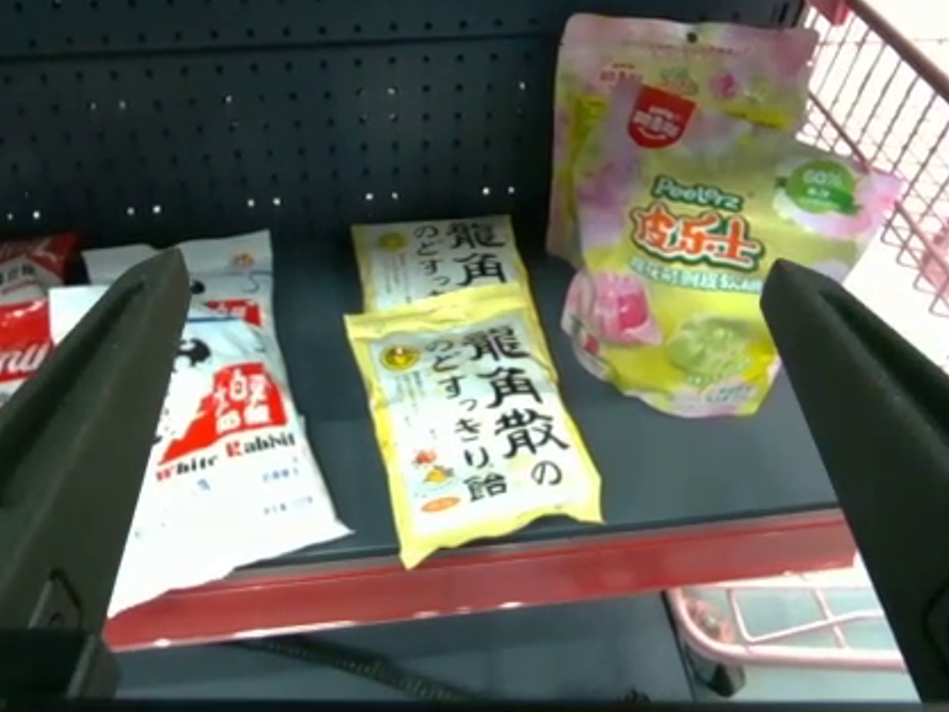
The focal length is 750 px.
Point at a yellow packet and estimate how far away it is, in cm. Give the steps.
Pixel: (489, 464)
Edges: (378, 441), (560, 398)
Size in pixels = √((560 - 378)² + (441 - 398)²) = 187 px
Actual size ≈ 12.0 cm
Depth = focal length × actual size / size in pixels = 750 × 12.0 / 187 = 48.1 cm
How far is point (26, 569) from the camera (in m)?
0.074
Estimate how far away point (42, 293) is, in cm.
53.7
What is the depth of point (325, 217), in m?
0.608
